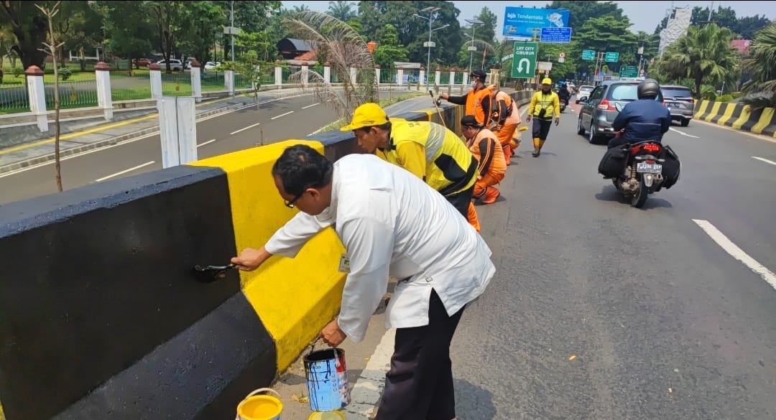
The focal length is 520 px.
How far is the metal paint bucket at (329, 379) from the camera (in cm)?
228.3
